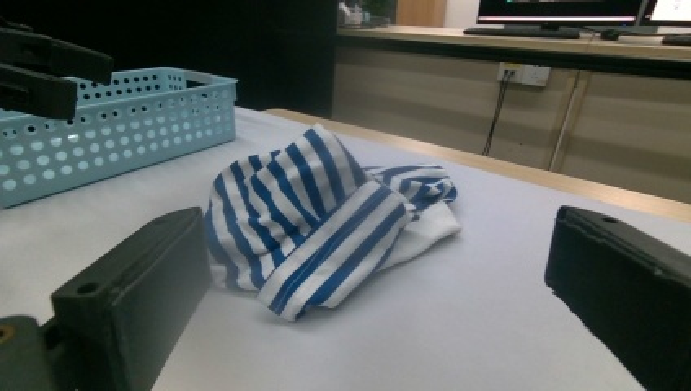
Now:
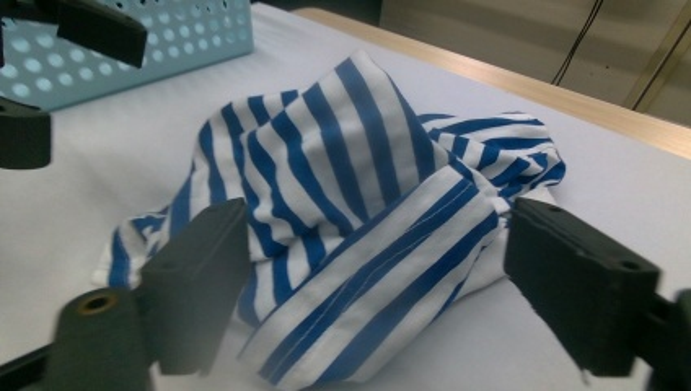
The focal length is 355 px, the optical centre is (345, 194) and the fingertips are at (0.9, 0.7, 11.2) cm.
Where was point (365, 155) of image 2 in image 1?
[325, 180]
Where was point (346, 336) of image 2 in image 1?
[321, 279]
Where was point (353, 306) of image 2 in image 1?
[325, 262]
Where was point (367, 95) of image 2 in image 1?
[323, 146]
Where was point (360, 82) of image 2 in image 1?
[319, 139]
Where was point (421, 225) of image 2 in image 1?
[359, 212]
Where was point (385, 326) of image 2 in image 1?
[344, 273]
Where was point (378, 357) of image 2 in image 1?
[342, 290]
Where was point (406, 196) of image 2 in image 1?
[349, 196]
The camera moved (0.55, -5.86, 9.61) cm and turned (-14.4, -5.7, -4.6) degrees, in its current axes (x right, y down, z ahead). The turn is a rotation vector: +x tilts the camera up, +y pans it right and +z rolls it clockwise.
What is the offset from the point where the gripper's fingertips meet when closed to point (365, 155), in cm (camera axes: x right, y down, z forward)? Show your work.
Match in image 1: (325, 180)
Lens distortion: small
Corrected for the turn = (325, 180) rotated by (14.4, 5.7, 4.6) degrees = (365, 88)
Disparity in y = 88 - 155 = -67 px
Pixels from centre = 88 - 194 = -106 px
Depth = (focal length * move down - pixels from centre * move ahead) / disparity = (355 * (-5.86) - (-106) * 9.61) / (-67) = (-2080.3 - (-1018.66)) / (-67) = -1061.64 / (-67) = 15.8 cm
Right of the camera = (x - centre x) * depth / focal length = (365 - 345) * 15.8 / 355 = 0.9 cm
Down from the camera = (y - centre y) * depth / focal length = (155 - 194) * 15.8 / 355 = -1.7 cm
Offset = (right, down, depth) - fingertips = (0.9, -1.7, 15.8) - (0.9, 0.7, 11.2) = (0.0, -2.4, 4.6) cm
Would closing now pinch that exact spot? no
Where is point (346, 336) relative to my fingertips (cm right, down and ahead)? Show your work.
Match in image 1: (321, 279)
Lens distortion: small
Corrected for the turn = (321, 279) rotated by (14.4, 5.7, 4.6) degrees = (354, 187)
Disparity in y = 187 - 336 = -149 px
Pixels from centre = 187 - 194 = -7 px
Depth = (focal length * move down - pixels from centre * move ahead) / disparity = (355 * (-5.86) - (-7) * 9.61) / (-149) = (-2080.3 - (-67.27)) / (-149) = -2013.03 / (-149) = 13.5 cm
Right of the camera = (x - centre x) * depth / focal length = (346 - 345) * 13.5 / 355 = 0.0 cm
Down from the camera = (y - centre y) * depth / focal length = (336 - 194) * 13.5 / 355 = 5.4 cm
Offset = (right, down, depth) - fingertips = (0.0, 5.4, 13.5) - (0.9, 0.7, 11.2) = (-0.9, 4.7, 2.3) cm
Would closing now pinch that exact spot? no
